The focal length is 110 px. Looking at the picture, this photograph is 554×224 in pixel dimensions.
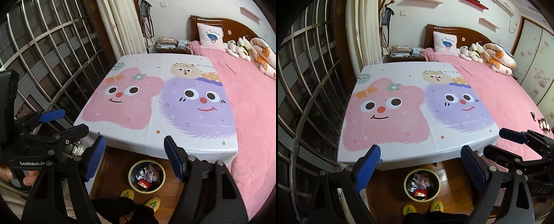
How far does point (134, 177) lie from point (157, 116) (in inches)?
22.06

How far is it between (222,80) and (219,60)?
0.417 m

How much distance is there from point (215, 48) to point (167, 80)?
48.53 inches

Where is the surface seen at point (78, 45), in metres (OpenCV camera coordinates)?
(-0.487, -0.538, 0.679)

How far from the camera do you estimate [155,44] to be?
137.8 centimetres

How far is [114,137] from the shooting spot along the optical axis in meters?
0.368

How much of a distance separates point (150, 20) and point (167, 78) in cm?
116.2

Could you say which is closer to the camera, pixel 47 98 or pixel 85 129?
pixel 85 129

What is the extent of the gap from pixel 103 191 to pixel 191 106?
1.020m

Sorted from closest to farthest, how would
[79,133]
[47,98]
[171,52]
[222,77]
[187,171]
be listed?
[187,171] → [79,133] → [47,98] → [222,77] → [171,52]

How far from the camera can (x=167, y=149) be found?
109mm

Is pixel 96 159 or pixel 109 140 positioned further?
pixel 109 140

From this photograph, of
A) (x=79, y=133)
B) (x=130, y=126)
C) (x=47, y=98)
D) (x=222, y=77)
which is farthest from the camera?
(x=222, y=77)

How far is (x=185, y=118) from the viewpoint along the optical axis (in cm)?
34.3

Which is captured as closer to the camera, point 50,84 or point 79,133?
point 79,133

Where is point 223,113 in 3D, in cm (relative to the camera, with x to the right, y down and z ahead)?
(33.9, 1.6, 30.7)

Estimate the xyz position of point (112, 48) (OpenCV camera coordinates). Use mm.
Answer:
(-236, -597, 896)

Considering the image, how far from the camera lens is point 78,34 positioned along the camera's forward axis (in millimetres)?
637

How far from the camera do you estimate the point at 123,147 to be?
0.384 meters

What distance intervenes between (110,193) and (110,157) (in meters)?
0.374

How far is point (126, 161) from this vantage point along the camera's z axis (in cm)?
91.4

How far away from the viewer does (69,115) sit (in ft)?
2.375

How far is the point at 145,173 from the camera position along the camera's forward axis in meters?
0.681
